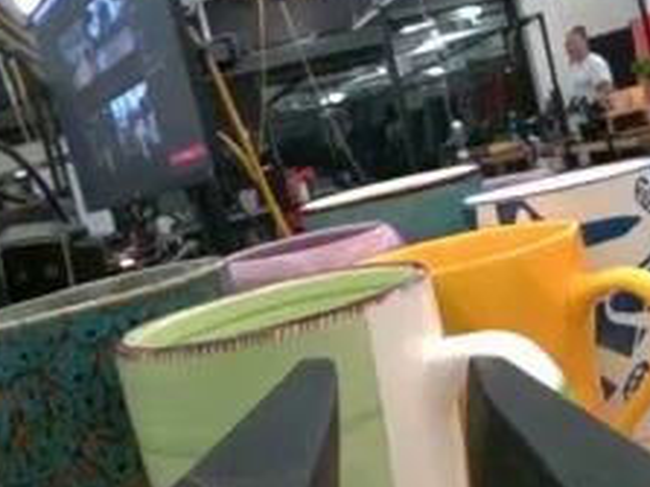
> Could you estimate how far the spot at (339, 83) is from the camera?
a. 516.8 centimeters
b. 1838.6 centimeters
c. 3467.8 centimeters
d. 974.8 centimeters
a. 516.8 centimeters
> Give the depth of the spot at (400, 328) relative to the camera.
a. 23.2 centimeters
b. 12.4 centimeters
a. 23.2 centimeters
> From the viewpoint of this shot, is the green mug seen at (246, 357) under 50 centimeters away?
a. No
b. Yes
b. Yes
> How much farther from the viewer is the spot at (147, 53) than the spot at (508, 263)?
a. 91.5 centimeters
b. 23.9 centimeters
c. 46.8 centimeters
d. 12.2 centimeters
a. 91.5 centimeters
